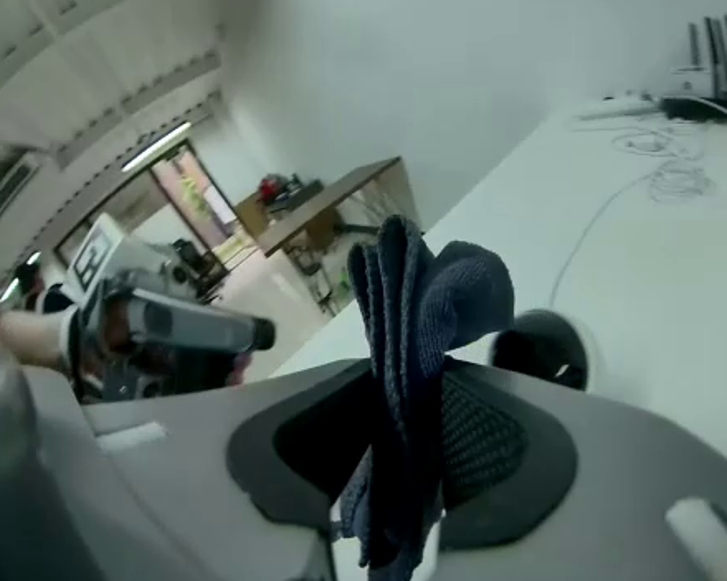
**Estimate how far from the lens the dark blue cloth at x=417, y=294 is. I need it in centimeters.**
About 9.6 centimeters

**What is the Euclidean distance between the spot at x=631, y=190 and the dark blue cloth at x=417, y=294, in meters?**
About 0.409 meters

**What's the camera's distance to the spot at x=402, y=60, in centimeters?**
About 83.0 centimeters

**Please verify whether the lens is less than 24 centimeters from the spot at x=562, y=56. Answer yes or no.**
No

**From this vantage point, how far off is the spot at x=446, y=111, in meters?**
About 0.895 meters

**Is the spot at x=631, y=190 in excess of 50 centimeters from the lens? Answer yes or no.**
No

